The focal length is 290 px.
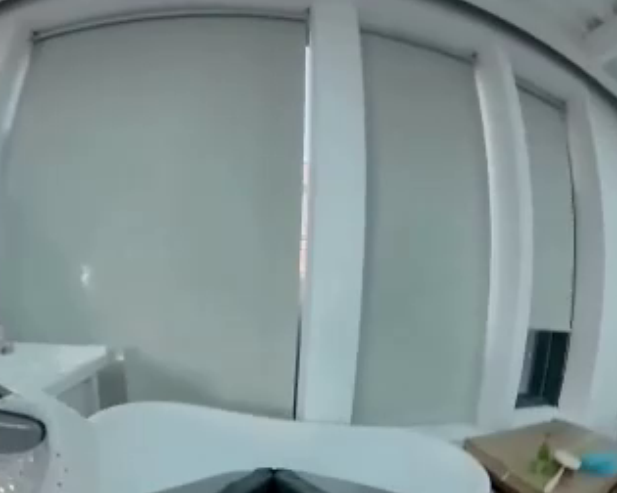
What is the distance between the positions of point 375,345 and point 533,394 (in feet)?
4.044

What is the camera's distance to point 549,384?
1459 millimetres

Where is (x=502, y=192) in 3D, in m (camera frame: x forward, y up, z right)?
(1.358, 0.299, 0.942)

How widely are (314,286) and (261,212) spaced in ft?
1.277

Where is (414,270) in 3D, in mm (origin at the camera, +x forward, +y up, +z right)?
(1296, -97, 473)

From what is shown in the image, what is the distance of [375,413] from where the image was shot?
46.54 inches

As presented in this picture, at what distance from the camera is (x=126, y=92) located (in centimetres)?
119.0

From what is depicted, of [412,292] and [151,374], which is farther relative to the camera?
[412,292]

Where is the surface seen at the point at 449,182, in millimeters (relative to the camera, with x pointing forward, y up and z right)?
(1386, 322, 668)

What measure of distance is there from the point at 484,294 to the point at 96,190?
6.071 feet

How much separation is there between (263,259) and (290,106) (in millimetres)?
692

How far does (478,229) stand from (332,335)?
91.1 cm

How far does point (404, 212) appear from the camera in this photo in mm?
1322

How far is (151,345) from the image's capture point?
108.4cm

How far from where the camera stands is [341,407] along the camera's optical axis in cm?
106.4

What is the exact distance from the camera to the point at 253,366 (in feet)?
3.794

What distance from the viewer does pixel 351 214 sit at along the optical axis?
115.9 centimetres

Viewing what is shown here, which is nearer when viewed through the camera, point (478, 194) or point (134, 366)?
point (134, 366)

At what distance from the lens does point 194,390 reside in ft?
3.586

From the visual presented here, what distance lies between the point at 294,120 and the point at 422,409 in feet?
4.773

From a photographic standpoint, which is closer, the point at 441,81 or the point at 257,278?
the point at 257,278
